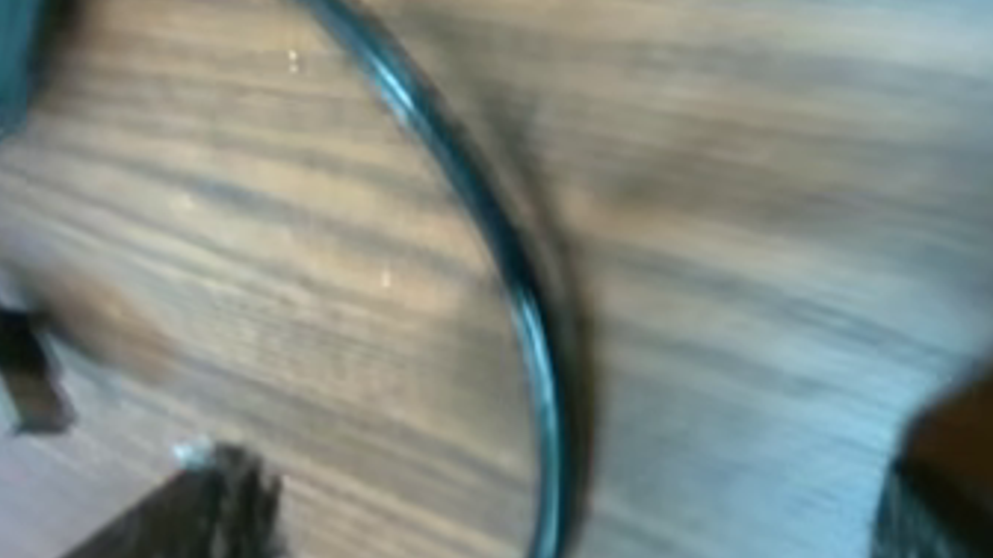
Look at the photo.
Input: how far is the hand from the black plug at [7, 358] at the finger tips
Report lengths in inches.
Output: 4.8
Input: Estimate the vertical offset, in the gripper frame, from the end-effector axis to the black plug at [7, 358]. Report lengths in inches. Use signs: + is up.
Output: -1.2
